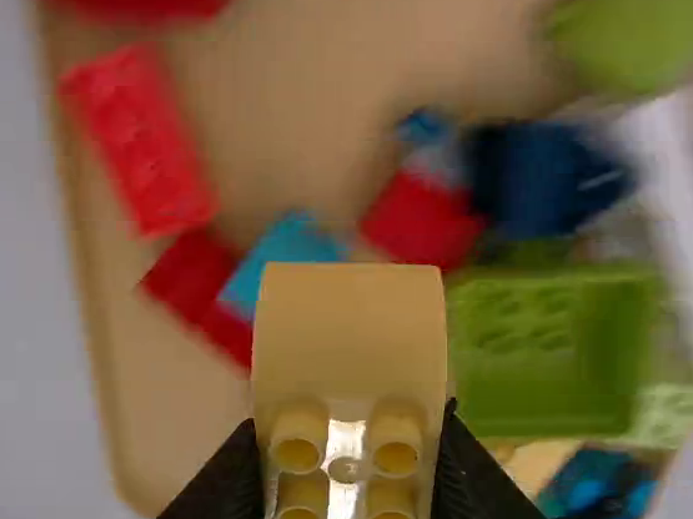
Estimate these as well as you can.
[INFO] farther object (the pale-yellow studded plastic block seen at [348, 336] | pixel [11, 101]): pixel [11, 101]
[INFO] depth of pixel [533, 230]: 0.142 m
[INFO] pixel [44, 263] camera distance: 0.222 m
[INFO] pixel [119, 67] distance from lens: 0.168 m
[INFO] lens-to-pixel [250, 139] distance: 0.185 m
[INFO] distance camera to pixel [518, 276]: 0.152 m
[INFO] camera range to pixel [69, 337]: 0.239 m
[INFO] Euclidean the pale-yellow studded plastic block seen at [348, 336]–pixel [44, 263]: 0.199 m
